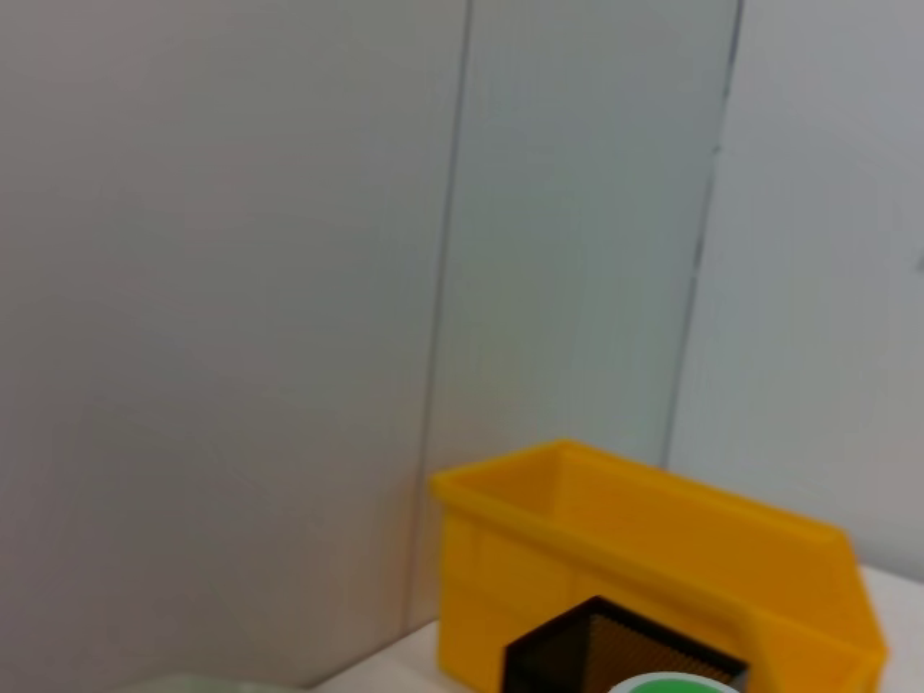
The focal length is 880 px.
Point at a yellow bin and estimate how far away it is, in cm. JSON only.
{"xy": [635, 571], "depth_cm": 41.1}
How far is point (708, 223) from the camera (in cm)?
82.4
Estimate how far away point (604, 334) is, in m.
0.699
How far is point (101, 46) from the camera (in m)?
0.315
